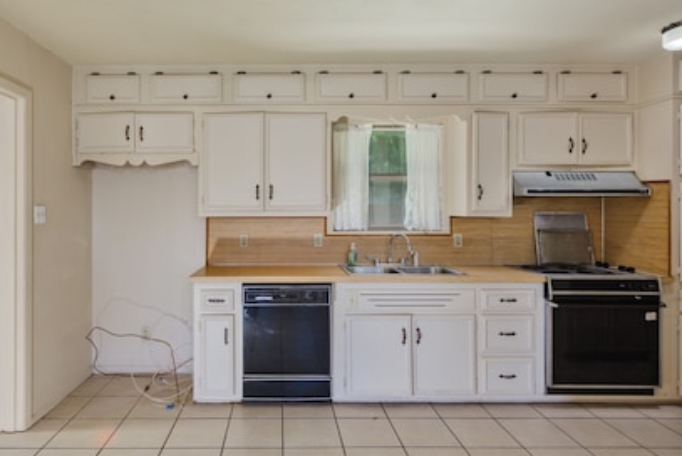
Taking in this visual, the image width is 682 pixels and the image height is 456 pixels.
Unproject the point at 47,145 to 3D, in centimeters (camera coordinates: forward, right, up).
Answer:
(307, -195, 55)

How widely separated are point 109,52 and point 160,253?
1.55 meters

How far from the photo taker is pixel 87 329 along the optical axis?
3.68 meters

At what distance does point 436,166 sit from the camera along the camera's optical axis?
404 cm

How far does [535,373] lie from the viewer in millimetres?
3507

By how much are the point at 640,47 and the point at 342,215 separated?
7.47 ft

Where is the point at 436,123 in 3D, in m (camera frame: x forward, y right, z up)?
(4.00, 0.72, 0.82)

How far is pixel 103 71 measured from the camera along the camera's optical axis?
3.49m

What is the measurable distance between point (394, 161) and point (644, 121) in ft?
5.80

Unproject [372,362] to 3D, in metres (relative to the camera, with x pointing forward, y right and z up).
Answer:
(3.35, 0.20, -0.92)

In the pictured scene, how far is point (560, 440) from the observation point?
2977mm

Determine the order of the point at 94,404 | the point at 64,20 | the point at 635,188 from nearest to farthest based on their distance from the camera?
1. the point at 64,20
2. the point at 94,404
3. the point at 635,188

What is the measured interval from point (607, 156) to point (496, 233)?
93 centimetres

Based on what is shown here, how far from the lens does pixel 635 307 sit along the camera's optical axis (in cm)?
353

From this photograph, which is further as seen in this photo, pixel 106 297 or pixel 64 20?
pixel 106 297

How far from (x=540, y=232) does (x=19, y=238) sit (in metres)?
3.74

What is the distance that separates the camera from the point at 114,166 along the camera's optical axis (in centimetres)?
376

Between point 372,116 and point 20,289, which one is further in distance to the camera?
point 372,116

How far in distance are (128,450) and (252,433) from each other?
0.70 m

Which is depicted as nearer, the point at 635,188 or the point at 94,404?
the point at 94,404

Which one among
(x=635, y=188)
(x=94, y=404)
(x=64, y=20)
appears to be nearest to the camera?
(x=64, y=20)

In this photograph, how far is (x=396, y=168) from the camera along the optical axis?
4.02 m

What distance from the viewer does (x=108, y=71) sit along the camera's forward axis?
349cm
